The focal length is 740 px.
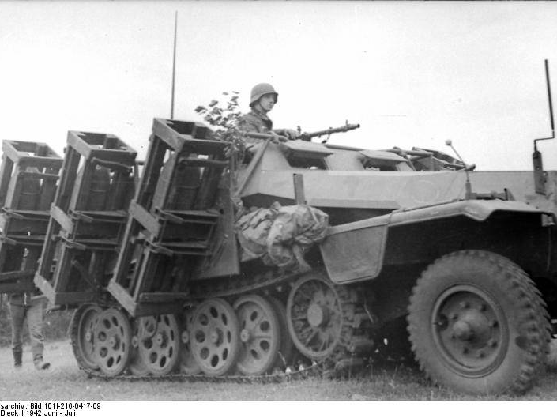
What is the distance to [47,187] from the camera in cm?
835

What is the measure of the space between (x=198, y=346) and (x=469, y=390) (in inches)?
125

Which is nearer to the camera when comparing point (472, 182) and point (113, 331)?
point (472, 182)

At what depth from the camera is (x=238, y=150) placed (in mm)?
7290

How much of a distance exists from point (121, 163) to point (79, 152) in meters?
0.43

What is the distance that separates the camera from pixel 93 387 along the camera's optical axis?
7.60 m

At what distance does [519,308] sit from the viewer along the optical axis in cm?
495

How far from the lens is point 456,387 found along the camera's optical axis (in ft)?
17.1

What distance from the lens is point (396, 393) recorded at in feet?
18.1

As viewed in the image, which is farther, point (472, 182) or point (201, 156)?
point (201, 156)

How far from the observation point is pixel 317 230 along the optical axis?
6061 mm

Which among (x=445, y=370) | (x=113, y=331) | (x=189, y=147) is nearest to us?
(x=445, y=370)

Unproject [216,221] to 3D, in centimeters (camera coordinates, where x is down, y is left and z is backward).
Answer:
(13, 61, -731)

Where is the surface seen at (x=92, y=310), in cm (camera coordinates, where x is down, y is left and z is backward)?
(119, 218, -871)

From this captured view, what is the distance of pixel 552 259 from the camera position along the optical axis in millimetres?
5486

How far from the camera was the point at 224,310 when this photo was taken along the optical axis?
23.9ft

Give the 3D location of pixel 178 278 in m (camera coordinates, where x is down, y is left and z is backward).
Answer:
(0.70, 1.00, -7.41)

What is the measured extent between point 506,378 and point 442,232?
1247mm

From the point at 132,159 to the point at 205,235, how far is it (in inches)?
45.5

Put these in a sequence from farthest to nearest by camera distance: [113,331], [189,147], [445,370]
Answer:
[113,331] > [189,147] > [445,370]

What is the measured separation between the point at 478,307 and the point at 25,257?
17.8ft

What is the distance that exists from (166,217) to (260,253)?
0.97 meters
